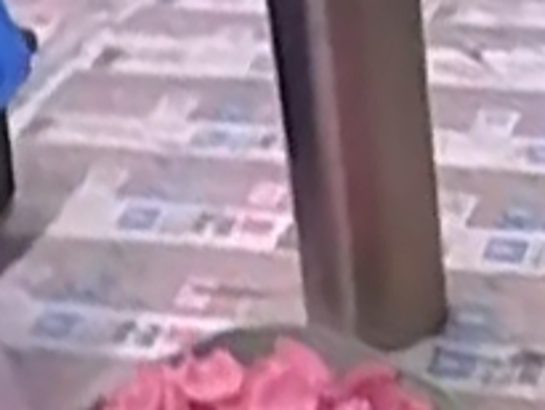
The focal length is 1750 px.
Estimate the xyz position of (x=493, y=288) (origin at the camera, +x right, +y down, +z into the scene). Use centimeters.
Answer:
(10.0, 3.8, 79.2)

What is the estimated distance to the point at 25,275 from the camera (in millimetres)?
854

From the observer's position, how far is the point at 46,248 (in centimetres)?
86.8

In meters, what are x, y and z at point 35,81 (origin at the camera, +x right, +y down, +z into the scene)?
(-0.139, -0.073, 1.039)

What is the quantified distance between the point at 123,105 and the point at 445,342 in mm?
314

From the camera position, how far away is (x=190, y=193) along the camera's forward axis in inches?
35.35

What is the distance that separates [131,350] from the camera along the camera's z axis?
0.780 meters

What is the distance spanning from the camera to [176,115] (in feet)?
3.194

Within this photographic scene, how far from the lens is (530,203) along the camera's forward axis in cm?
85.6

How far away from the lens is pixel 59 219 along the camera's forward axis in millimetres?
888

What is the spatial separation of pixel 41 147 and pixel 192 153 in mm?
80

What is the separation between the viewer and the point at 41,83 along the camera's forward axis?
1035 millimetres

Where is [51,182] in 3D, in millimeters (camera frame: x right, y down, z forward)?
(-114, -12, 911)

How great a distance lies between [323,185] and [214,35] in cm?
31.3

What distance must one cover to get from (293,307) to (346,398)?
127 millimetres

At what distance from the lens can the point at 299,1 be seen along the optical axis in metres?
0.681
